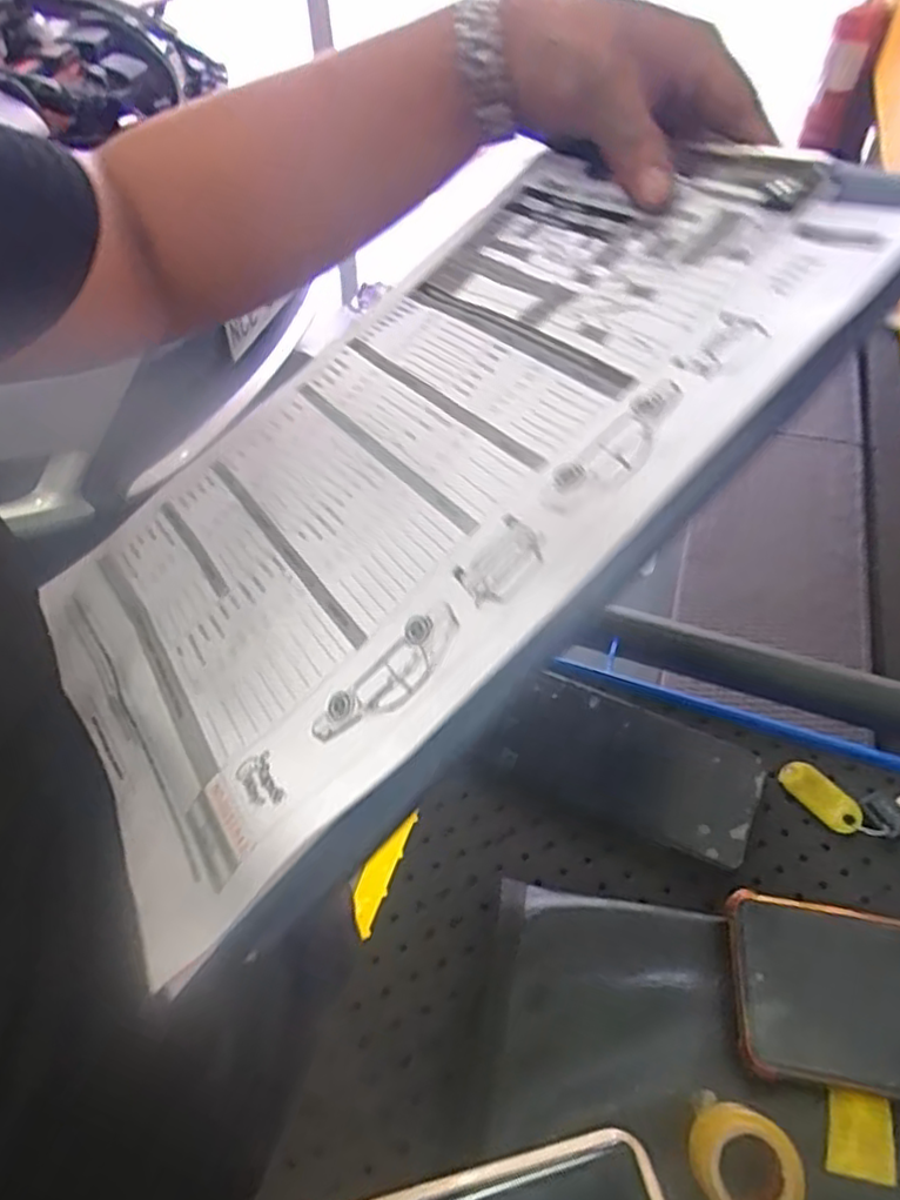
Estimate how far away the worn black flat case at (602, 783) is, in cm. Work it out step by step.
Edge pixels: (496, 721), (753, 823)
Physical span: about 16.7 cm
Span in the image = sqrt((753 - 496)^2 + (823 - 721)^2) = 277 px
Focal length: about 760 px
Distance from the camera = focal length * physical span / span in the image = 760 * 16.7 / 277 = 45.8 cm
